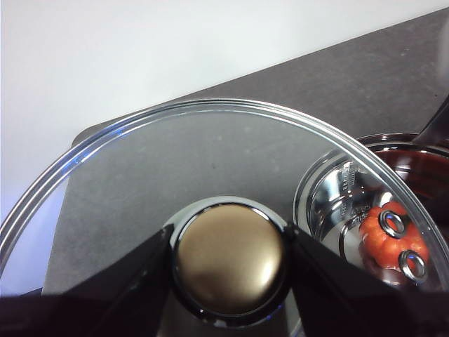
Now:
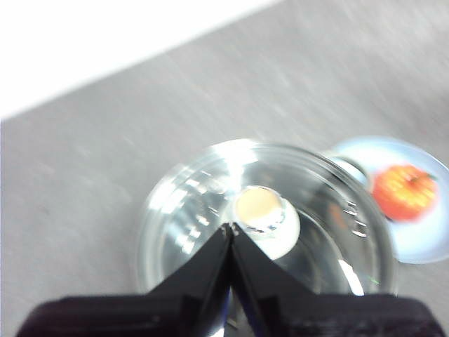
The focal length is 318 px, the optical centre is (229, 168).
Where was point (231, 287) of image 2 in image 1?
on the gripper
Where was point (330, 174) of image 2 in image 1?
out of view
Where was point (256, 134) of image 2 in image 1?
hidden
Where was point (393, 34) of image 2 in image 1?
out of view
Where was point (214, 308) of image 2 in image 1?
on the gripper
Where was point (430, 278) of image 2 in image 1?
out of view
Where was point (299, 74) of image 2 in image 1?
out of view
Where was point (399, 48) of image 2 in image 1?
out of view
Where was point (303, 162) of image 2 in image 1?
out of view
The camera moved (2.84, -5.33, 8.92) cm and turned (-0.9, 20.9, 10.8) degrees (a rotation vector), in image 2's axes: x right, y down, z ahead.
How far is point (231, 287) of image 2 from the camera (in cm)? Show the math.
In image 1: it moves with the camera, so can't triangulate
Depth ≈ 11.9 cm
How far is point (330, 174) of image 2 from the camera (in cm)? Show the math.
In image 1: out of view, so can't triangulate
Depth ≈ 34.5 cm
